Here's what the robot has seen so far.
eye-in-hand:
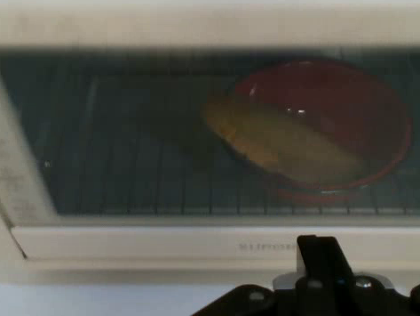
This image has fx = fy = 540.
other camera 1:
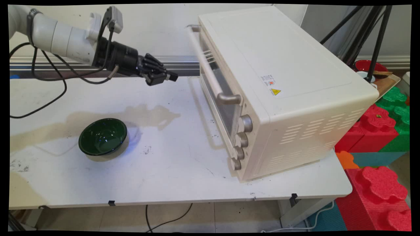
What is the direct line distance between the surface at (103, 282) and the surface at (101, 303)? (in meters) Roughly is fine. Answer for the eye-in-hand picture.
0.02 m
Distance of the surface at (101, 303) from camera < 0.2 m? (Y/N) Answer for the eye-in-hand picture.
N
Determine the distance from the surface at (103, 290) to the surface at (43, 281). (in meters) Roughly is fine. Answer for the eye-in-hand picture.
0.05 m
